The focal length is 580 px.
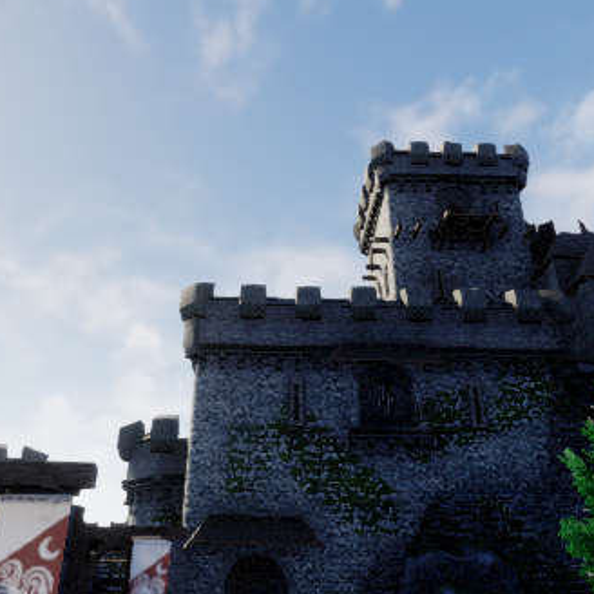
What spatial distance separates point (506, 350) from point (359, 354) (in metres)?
7.98

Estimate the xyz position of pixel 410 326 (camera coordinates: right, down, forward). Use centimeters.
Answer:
(613, 169, 3129)

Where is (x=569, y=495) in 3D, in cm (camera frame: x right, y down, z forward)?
(1314, 961, 2758)

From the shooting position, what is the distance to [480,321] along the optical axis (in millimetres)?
31416

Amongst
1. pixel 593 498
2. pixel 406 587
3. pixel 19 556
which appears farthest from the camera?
pixel 406 587

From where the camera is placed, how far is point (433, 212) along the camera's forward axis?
41.8 meters

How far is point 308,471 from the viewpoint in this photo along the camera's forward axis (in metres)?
28.0

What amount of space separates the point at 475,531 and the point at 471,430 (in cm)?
496

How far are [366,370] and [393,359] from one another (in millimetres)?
1930

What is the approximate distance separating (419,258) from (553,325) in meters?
11.1

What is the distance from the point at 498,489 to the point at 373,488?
605cm

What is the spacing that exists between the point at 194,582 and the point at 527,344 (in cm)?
2057

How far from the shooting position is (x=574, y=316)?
34.7 m

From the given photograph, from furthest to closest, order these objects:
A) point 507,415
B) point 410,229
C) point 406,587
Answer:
point 410,229 → point 507,415 → point 406,587

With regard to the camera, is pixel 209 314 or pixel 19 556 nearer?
pixel 19 556

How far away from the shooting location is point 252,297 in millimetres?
31155

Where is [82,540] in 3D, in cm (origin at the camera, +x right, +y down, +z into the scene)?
(-631, 721, 1679)

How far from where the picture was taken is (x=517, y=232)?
41.5 metres

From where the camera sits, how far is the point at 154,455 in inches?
1285

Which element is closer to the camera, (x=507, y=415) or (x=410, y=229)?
(x=507, y=415)

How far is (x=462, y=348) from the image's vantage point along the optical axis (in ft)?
101

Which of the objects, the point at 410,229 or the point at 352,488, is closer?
the point at 352,488

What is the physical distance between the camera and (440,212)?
42299mm
